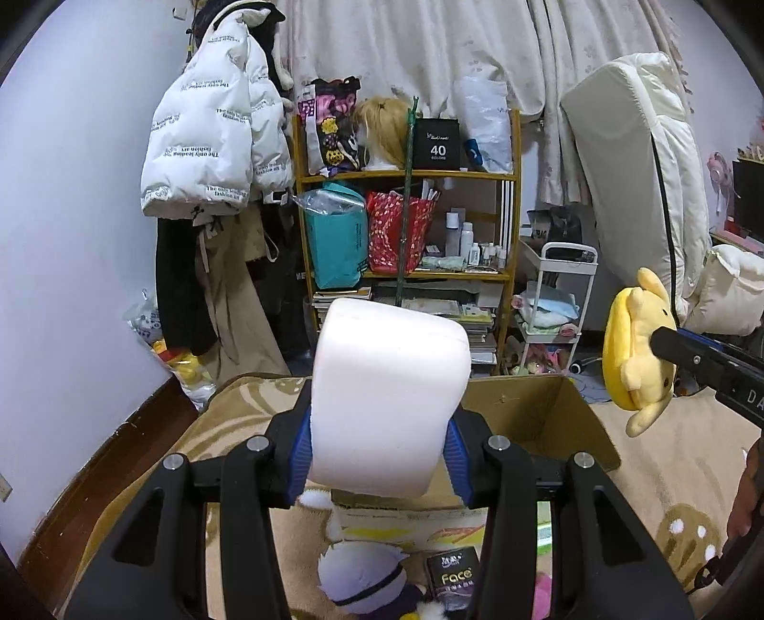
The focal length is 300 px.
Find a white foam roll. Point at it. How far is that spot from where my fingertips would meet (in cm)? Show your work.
Where the fingertips would meet: at (377, 388), depth ≈ 13.1 cm
White foam roll: at (391, 371), depth ≈ 8.8 cm
Forward = object depth - fingertip depth = 8.8 - 13.1 = -4.3 cm
Right of the fingertips ≈ 0.4 cm
Down from the fingertips ≈ -1.7 cm
Distance = sqrt(forward^2 + right^2 + down^2) = sqrt((-4.3)^2 + 0.4^2 + (-1.7)^2) = 4.6 cm
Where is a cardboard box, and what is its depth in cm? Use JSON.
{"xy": [542, 412], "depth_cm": 30.3}
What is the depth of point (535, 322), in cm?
79.7
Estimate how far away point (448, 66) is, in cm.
74.0
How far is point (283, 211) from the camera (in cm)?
103.3
